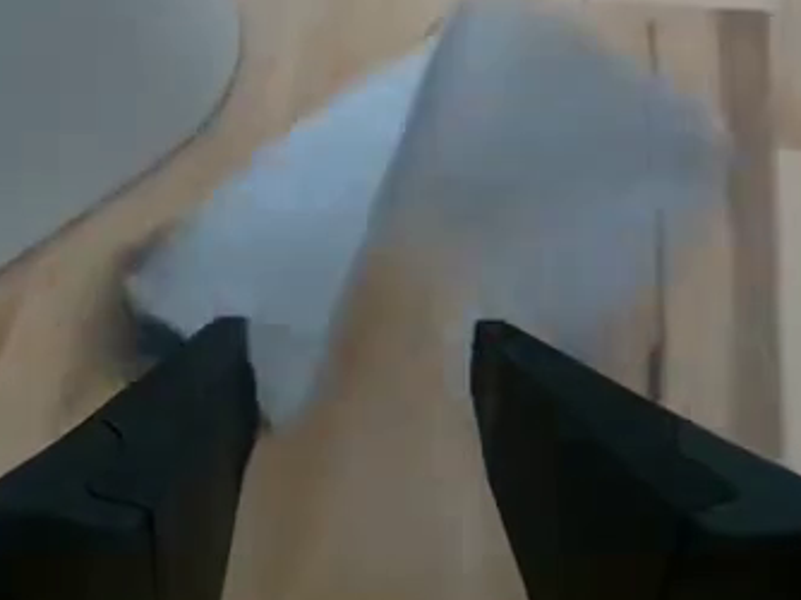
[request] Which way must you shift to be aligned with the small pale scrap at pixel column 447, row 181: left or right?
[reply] right
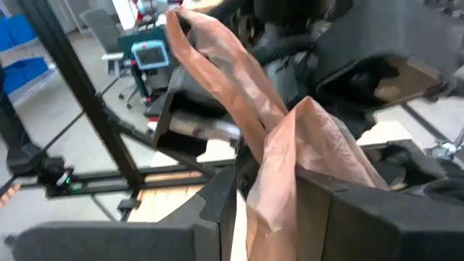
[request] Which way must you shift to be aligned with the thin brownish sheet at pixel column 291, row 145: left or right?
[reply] right
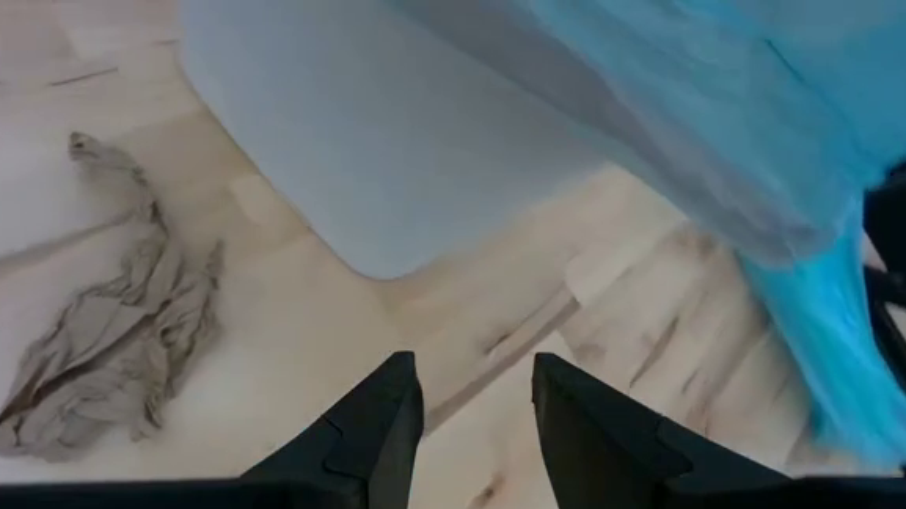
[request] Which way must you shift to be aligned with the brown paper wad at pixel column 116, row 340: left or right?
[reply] left
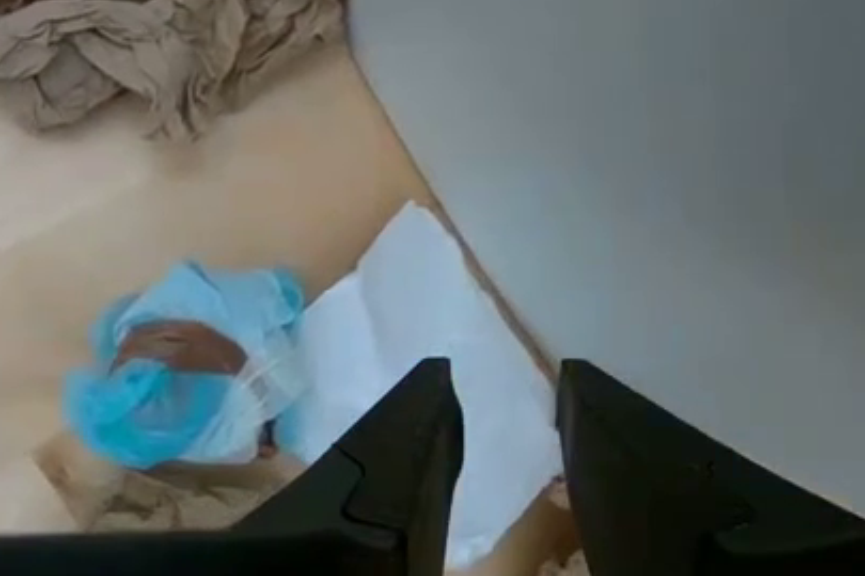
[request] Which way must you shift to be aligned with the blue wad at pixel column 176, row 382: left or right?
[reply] left
